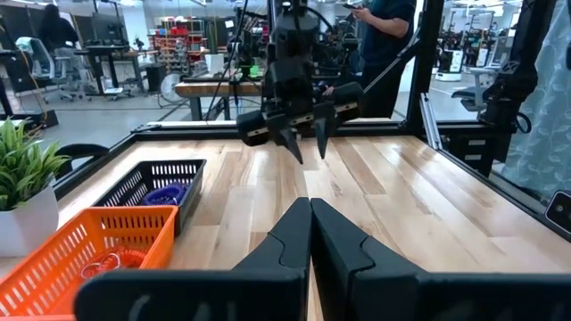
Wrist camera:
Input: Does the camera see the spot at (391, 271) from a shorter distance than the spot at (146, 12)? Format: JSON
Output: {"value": true}
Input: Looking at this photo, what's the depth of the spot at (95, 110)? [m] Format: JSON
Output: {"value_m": 3.52}
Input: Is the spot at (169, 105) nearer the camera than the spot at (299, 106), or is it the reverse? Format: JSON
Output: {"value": "spot at (299, 106)"}
